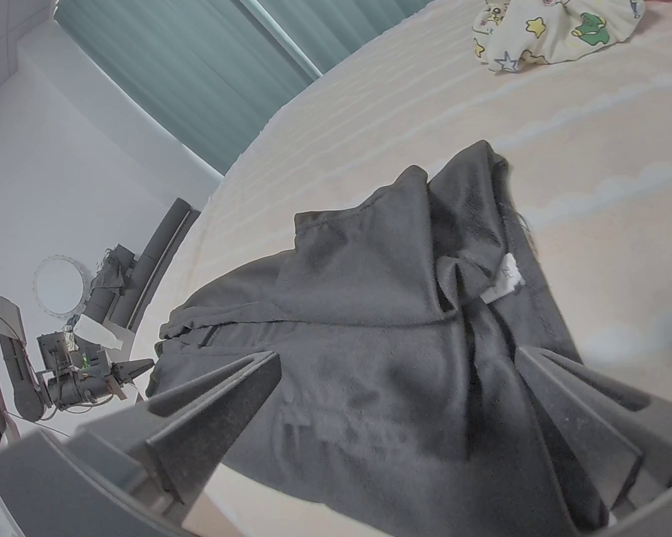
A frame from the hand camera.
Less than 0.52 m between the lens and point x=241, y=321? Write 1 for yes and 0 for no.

1

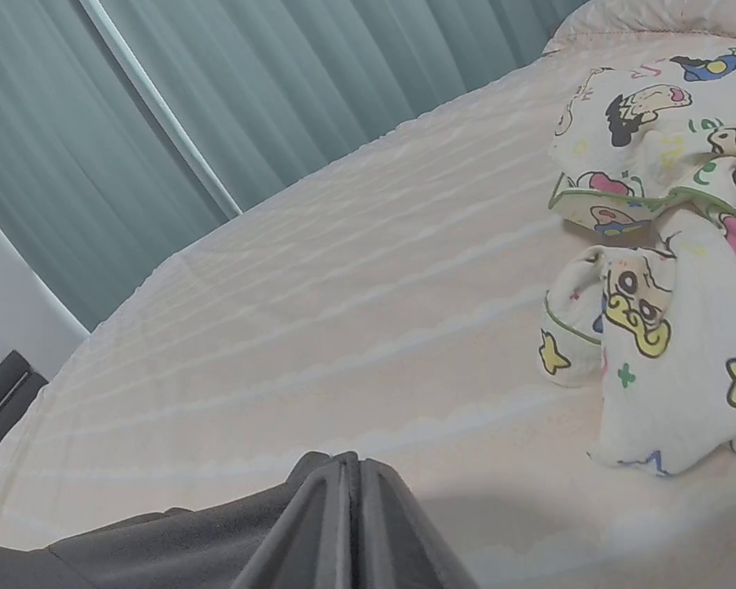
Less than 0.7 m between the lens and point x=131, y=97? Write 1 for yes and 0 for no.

0

